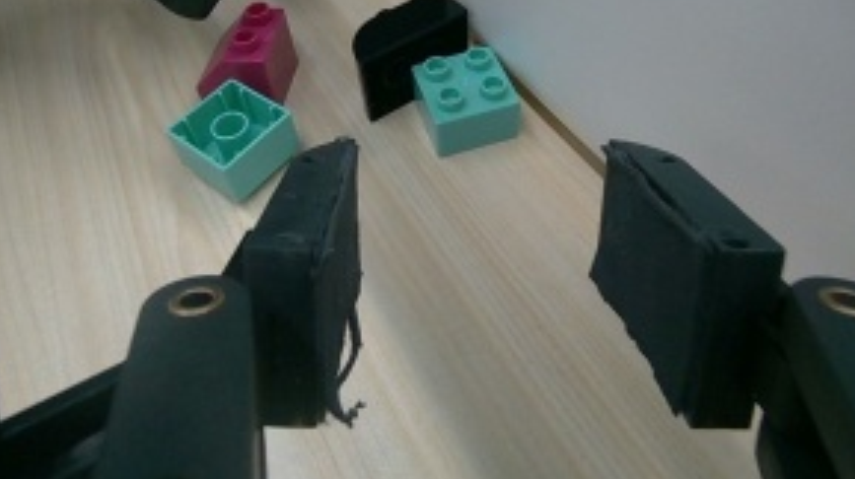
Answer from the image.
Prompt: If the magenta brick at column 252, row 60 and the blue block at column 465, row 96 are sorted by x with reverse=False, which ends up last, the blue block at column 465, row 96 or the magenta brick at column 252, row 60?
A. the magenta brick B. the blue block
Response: B

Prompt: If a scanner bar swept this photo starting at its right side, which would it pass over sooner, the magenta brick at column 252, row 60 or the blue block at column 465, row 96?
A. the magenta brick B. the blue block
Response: B

